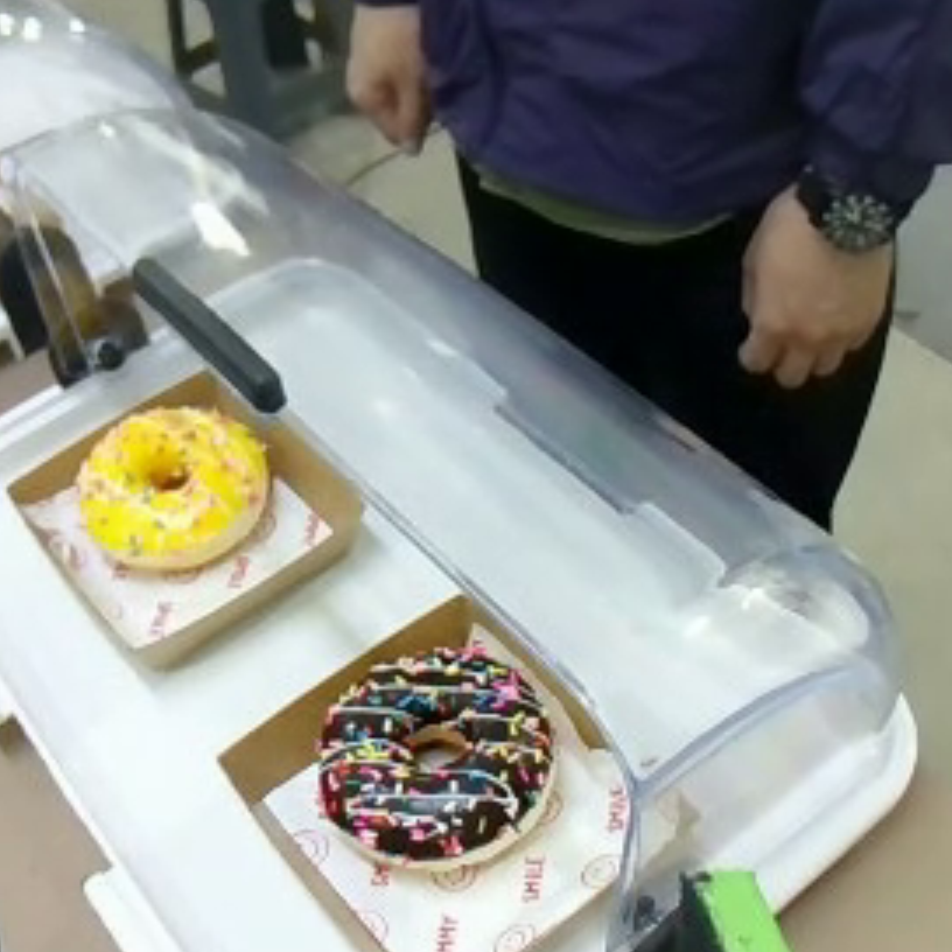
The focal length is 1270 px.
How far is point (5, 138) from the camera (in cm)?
60.6
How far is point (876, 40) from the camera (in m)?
0.548
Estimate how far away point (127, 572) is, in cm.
60.5
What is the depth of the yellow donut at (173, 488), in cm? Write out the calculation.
Physical size ≈ 9.5 cm
Edges: (78, 488), (267, 488)
Apparent size = 267 − 78 = 189 px
Depth = focal length × physical size / apparent size = 1270 × 9.5 / 189 = 63.8 cm
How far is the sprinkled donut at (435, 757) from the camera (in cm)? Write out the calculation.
Physical size ≈ 9.0 cm
Edges: (320, 757), (551, 757)
Apparent size = 551 − 320 = 231 px
Depth = focal length × physical size / apparent size = 1270 × 9.0 / 231 = 49.5 cm
